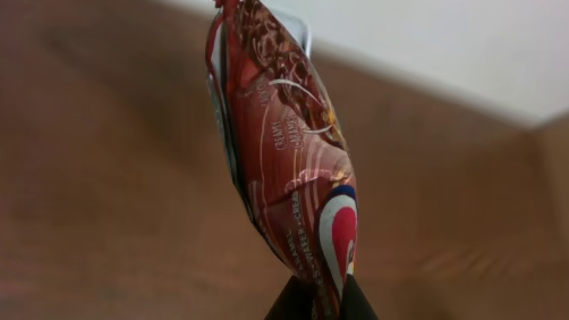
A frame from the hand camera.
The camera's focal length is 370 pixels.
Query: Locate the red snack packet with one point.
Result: (286,152)
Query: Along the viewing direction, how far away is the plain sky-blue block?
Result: Not in the image.
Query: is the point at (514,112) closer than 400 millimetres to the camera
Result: No.
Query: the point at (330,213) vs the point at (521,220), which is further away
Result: The point at (521,220).
